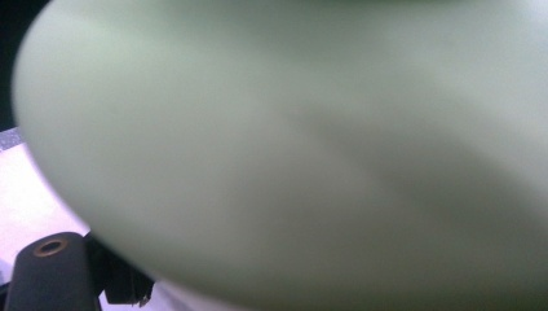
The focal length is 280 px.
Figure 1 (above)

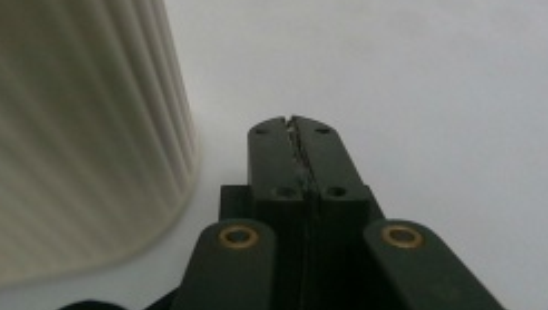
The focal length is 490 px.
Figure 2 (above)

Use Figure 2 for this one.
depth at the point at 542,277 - 11.6 cm.
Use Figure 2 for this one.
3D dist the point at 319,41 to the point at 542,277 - 8.3 cm.
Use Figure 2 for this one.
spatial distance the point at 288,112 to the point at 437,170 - 4.1 cm.
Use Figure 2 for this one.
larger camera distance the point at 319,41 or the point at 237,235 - The point at 319,41.
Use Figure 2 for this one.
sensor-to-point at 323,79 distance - 13.8 cm.
